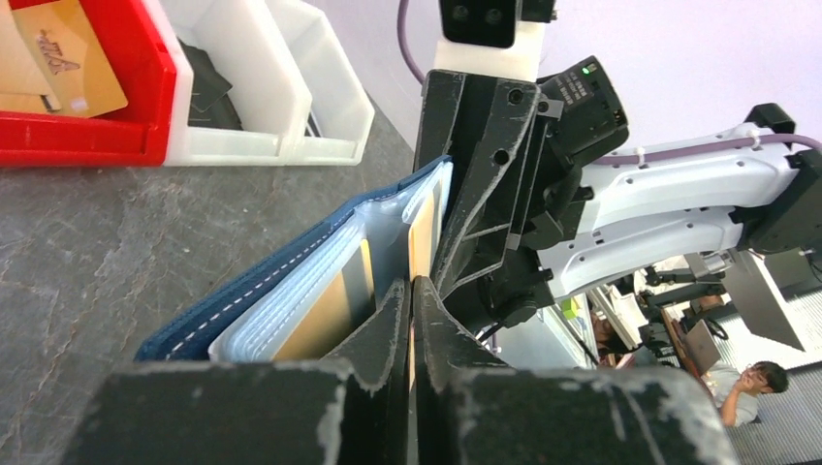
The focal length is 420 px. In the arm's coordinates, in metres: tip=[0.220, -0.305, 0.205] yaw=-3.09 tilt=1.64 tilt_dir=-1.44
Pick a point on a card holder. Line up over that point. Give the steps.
Card holder: pixel (218, 304)
Spot straight below the gripper: (163, 428)
Error right in the image ≈ -0.061 m (as if seen from straight overhead; perspective puts the point's pixel right of the landing spot)
Error up in the image ≈ -0.044 m (as if seen from straight overhead; perspective puts the point's pixel above the landing spot)
Image right, in the arm's axes = (cos(yaw), sin(yaw)) = (cos(-3.09), sin(-3.09)) = (-0.999, -0.052)
Image up, in the arm's axes = (-sin(yaw), cos(yaw)) = (0.052, -0.999)
Move = error right * image right + error up * image up = -0.061 * (-0.999, -0.052) + (-0.044) * (0.052, -0.999) = (0.059, 0.047) m
Goal = tip + move = (0.220, -0.305) + (0.059, 0.047) = (0.279, -0.258) m
Distance to move = sqrt(0.059^2 + 0.047^2) = 0.075 m
Lined up before the move (within 0.02 m)? 0.075 >= 0.02, so no
